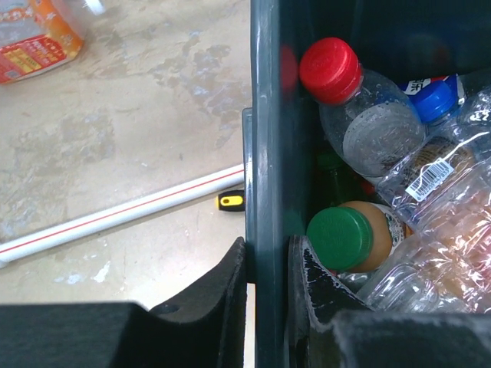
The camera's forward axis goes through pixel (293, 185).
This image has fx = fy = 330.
[request] Where is the bottle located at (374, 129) located with respect to the camera? Answer as x, y, z in cm, with axes x right, y down, z forward.
[reply] 5.1, -3.5, 20.8
